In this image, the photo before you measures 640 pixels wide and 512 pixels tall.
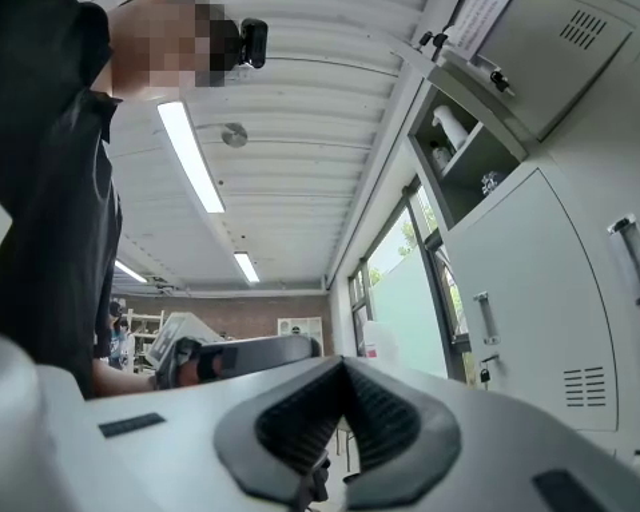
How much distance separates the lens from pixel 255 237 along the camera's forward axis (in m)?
3.241

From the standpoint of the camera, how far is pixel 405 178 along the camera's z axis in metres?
1.801

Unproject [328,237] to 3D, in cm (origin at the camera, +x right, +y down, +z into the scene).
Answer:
(12.7, -31.1, 335.0)

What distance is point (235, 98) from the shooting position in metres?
1.358

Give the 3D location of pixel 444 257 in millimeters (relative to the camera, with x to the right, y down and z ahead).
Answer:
(997, 8, 1444)

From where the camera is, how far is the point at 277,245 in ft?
11.502

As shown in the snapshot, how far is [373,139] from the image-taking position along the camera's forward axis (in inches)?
69.00

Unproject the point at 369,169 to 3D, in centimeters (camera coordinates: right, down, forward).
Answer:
(47.9, -88.0, 190.6)

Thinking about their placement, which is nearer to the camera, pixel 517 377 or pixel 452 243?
pixel 517 377

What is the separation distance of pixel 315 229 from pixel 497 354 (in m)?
2.933

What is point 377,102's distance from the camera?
1.421 meters

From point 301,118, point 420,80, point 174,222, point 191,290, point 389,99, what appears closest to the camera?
point 420,80

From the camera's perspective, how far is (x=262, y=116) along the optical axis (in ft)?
5.022

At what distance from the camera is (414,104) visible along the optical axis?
3.939 feet

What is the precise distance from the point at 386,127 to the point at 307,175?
0.989 metres

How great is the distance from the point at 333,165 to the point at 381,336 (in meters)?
1.724

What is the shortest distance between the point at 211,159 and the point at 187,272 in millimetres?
3198

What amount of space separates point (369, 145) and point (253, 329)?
4455mm

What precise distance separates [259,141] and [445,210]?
5.976ft

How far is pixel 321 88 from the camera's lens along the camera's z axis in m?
1.337

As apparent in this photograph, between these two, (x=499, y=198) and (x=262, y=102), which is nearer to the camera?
(x=499, y=198)

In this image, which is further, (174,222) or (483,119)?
(174,222)

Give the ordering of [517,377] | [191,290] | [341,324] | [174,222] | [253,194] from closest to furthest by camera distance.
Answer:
[517,377] < [253,194] < [174,222] < [341,324] < [191,290]
